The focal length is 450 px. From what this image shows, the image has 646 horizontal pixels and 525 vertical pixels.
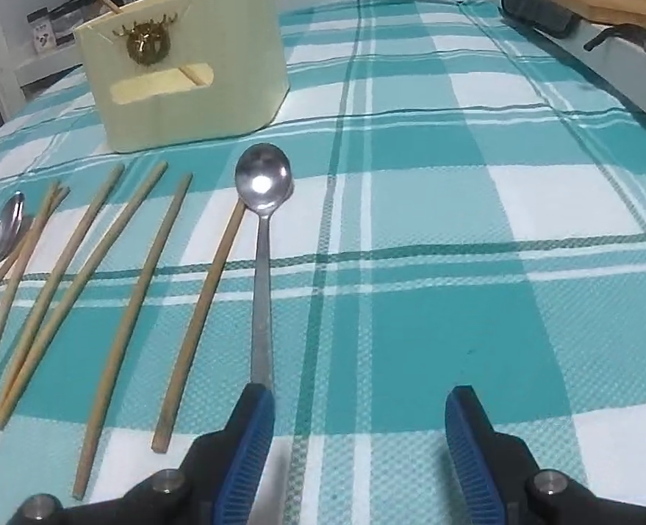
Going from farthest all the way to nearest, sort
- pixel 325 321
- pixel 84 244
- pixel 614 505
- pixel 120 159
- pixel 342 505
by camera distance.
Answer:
pixel 120 159, pixel 84 244, pixel 325 321, pixel 342 505, pixel 614 505

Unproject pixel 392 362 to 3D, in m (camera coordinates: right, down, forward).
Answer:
(0.027, 0.038, 0.169)

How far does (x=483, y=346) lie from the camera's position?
16.6 cm

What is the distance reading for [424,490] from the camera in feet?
0.418

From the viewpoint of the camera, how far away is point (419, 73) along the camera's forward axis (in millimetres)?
412

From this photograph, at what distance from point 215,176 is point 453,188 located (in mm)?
160

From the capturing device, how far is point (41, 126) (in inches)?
20.13

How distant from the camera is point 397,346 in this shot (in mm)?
175

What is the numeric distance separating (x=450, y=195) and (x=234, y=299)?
13.2cm

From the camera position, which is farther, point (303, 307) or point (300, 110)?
point (300, 110)

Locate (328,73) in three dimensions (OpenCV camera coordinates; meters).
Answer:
(0.004, -0.197, 0.441)

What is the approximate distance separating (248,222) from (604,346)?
19.4 cm

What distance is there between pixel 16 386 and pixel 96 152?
280 mm

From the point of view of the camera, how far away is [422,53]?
463 millimetres

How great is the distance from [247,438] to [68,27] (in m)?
1.154

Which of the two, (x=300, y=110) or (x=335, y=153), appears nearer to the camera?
(x=335, y=153)

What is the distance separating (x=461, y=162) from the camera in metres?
0.273

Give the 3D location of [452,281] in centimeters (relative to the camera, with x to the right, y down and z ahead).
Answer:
(5.8, 0.8, 19.7)

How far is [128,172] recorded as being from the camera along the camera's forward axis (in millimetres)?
337

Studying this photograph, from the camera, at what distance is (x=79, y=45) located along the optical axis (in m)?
0.306

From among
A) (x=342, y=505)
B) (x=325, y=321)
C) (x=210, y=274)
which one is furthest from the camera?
(x=210, y=274)

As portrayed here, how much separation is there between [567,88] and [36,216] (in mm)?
479

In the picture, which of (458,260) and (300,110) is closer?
(458,260)
